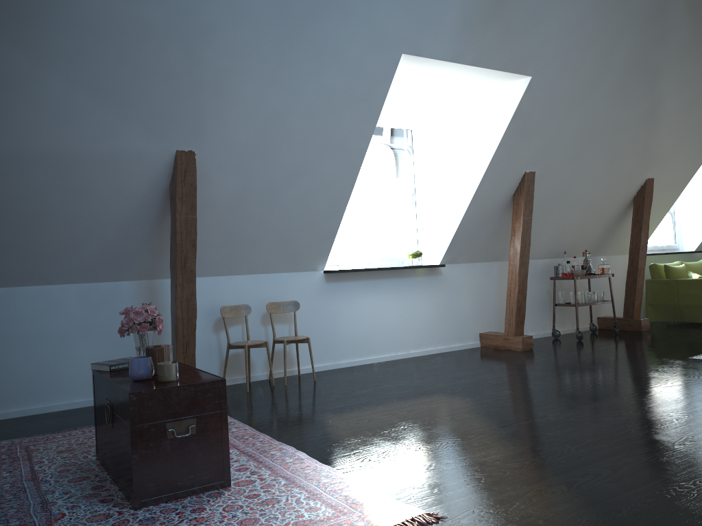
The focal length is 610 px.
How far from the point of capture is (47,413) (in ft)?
14.8

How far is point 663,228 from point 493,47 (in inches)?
1048

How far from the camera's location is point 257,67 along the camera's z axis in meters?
4.21

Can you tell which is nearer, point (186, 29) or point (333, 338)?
point (186, 29)

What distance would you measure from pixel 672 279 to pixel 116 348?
682 centimetres

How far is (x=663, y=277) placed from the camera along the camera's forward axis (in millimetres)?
8132

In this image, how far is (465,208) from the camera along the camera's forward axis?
20.4 ft

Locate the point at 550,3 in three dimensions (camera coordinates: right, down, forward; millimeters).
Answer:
(1634, -2129, 4988)

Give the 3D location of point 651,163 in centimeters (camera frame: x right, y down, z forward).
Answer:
(355, -118, 719)

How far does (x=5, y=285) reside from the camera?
4418mm

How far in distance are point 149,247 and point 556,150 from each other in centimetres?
410

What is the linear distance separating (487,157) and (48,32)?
3926mm

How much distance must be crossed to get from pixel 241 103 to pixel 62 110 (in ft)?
3.84

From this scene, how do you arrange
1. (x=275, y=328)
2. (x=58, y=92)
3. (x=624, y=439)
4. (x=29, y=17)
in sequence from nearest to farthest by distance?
(x=624, y=439) < (x=29, y=17) < (x=58, y=92) < (x=275, y=328)

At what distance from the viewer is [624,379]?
15.3 feet

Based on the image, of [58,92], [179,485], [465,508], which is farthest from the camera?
[58,92]

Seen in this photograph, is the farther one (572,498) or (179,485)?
(179,485)

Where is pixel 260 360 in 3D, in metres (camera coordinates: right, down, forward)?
(-0.81, 0.88, 5.46)

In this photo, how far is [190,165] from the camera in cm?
440

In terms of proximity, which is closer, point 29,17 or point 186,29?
point 29,17

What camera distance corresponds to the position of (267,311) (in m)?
5.51

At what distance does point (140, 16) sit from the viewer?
3663 mm

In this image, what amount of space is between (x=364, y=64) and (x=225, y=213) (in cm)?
159
